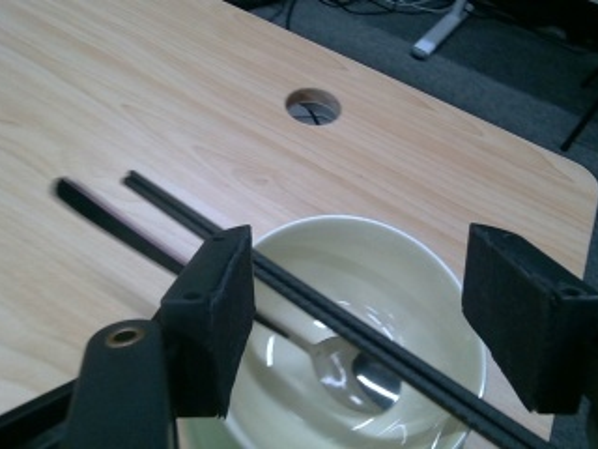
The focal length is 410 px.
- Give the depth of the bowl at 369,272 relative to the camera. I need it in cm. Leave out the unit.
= 22.3
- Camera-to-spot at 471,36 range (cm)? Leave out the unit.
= 169.9
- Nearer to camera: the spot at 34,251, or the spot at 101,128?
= spot at 34,251
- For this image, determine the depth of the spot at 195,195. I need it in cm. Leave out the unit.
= 29.7
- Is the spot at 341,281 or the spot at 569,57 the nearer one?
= spot at 341,281
